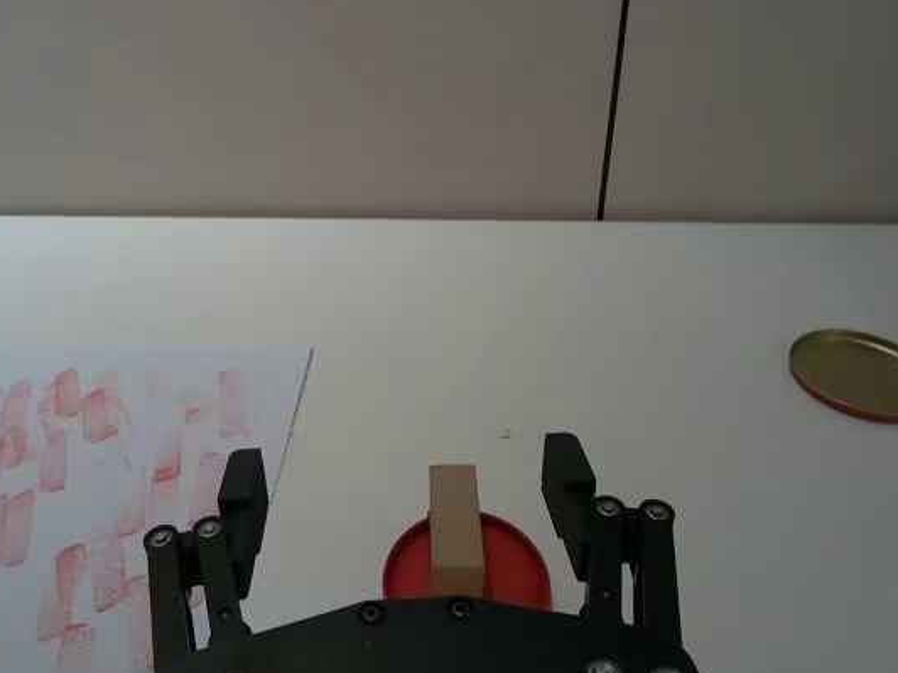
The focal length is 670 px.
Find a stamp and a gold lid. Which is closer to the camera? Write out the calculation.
Stamp: at (453, 527), depth ≈ 23.9 cm
Gold lid: at (861, 375), depth ≈ 33.2 cm
Depths: 23.9 < 33.2
Closer to the camera: stamp
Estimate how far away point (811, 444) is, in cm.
30.7
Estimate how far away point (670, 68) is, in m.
0.40
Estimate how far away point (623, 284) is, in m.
0.40
